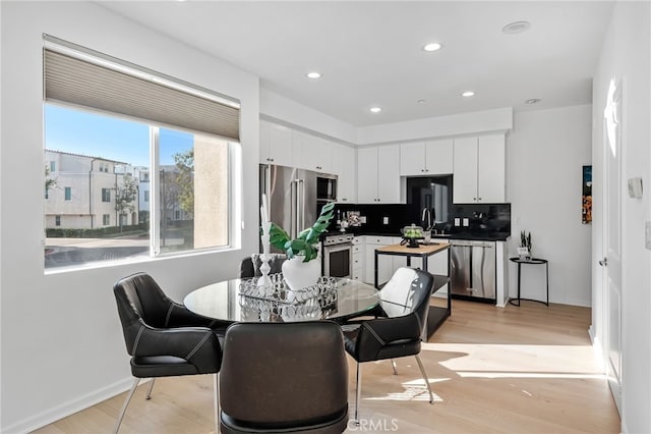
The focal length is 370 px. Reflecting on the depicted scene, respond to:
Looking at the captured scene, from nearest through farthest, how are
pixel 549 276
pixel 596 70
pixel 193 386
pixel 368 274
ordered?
pixel 193 386 → pixel 596 70 → pixel 549 276 → pixel 368 274

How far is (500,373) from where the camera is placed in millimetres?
2932

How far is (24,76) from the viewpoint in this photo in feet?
7.00

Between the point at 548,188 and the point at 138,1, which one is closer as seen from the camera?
the point at 138,1

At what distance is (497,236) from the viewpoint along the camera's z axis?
5.22 metres

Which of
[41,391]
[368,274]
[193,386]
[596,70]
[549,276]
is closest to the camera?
[41,391]

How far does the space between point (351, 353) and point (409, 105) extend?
3.59 meters

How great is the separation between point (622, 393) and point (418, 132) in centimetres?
416

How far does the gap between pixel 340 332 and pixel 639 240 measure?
4.86 ft

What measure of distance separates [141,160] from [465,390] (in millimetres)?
2985

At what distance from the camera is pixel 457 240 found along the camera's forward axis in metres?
5.25

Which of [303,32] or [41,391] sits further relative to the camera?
[303,32]

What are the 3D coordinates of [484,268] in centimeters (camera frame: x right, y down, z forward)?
(216, 70, 507)

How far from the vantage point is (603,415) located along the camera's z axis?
7.63 feet

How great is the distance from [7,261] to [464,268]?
4883mm

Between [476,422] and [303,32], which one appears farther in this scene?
[303,32]

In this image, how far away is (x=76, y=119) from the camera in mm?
2547

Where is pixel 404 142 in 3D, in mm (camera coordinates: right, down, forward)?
(1245, -1181, 5898)

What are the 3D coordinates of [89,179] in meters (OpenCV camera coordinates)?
(-1.67, -0.26, 2.64)

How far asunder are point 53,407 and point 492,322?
4069mm

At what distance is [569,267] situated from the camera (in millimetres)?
5051

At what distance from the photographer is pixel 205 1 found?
2.42 meters

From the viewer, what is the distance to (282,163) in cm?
451
